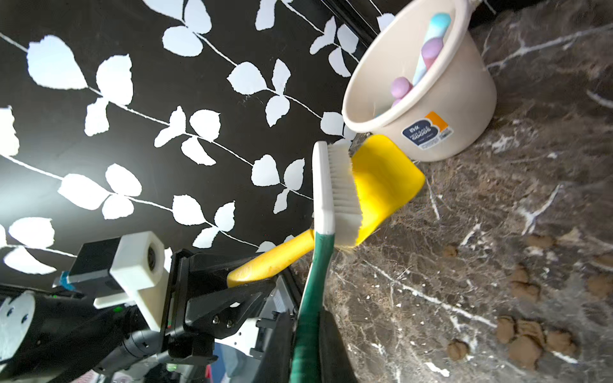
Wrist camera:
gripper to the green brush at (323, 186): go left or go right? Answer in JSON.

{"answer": "right"}

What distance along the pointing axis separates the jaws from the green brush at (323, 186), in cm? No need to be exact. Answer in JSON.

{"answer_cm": 7}

